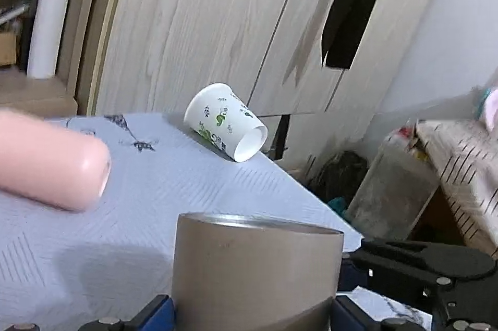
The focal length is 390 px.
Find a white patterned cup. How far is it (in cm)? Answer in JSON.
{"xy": [219, 116], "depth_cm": 43.5}
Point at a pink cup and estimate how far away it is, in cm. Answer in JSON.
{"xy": [22, 154], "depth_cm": 25.5}
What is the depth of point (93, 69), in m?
0.612
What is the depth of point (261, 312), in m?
0.126
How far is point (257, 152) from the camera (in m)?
0.497
